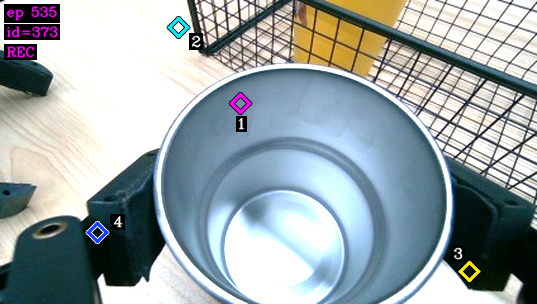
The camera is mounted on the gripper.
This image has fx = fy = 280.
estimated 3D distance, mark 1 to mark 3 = 75 mm
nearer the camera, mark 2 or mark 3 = mark 3
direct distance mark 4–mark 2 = 236 mm
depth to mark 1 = 86 mm
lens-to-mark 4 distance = 61 mm
